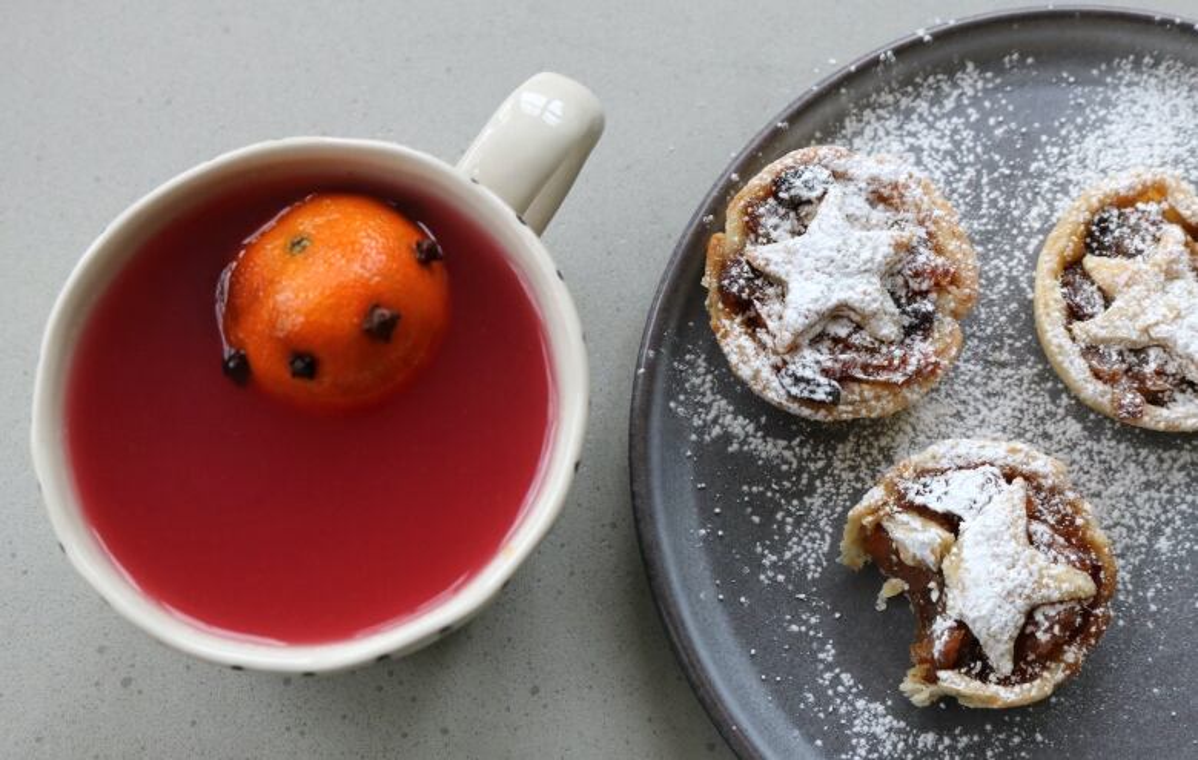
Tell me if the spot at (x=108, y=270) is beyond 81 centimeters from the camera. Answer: no
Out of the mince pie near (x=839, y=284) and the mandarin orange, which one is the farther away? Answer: the mince pie
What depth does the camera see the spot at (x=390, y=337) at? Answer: 41.8 centimeters
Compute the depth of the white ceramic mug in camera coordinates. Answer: 42.2 centimeters
